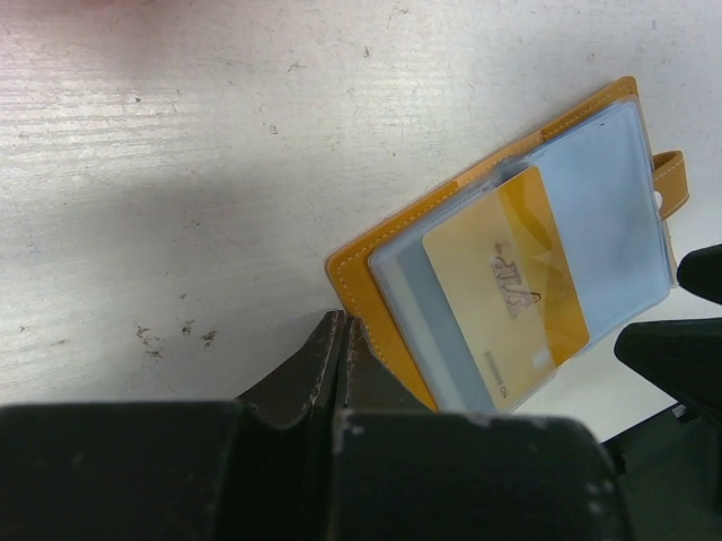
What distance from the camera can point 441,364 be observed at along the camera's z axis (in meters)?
0.17

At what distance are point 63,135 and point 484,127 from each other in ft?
0.44

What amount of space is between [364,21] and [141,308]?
0.11 metres

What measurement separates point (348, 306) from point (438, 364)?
0.04m

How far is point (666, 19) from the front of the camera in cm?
19.9

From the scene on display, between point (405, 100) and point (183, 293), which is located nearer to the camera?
point (183, 293)

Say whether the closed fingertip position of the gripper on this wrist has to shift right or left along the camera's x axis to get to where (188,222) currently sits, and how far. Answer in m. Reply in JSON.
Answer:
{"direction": "left", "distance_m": 0.044}

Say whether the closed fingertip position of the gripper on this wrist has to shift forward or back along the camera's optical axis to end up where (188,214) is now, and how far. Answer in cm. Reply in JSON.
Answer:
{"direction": "back", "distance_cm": 2.3}

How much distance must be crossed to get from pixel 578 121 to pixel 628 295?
0.268 feet

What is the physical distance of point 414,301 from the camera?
0.16m

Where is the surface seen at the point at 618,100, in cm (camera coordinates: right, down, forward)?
(11.2, -7.5, 18.8)

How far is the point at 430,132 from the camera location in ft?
0.51

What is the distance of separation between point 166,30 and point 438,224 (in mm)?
100

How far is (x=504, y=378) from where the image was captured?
0.18m

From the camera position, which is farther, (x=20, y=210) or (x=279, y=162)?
(x=279, y=162)

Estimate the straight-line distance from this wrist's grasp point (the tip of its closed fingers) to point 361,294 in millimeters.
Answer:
12

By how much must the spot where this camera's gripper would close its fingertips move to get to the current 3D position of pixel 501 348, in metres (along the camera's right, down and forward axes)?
(0.061, 0.012, 0.025)

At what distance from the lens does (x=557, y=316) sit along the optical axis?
0.604 ft

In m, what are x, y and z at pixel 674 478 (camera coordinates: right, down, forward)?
(0.203, 0.130, 0.282)

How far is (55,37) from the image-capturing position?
0.11 metres

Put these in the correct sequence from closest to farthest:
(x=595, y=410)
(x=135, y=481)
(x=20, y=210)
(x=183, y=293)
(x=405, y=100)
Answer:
1. (x=135, y=481)
2. (x=20, y=210)
3. (x=183, y=293)
4. (x=405, y=100)
5. (x=595, y=410)

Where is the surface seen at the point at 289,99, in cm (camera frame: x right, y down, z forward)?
(-2.1, -5.3, 13.3)

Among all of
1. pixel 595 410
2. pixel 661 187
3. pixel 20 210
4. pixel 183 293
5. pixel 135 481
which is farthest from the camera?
pixel 595 410

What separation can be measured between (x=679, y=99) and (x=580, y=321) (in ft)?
0.41

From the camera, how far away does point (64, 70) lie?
0.353 feet

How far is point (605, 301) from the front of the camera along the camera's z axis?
7.63 inches

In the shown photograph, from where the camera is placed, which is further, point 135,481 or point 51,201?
point 51,201
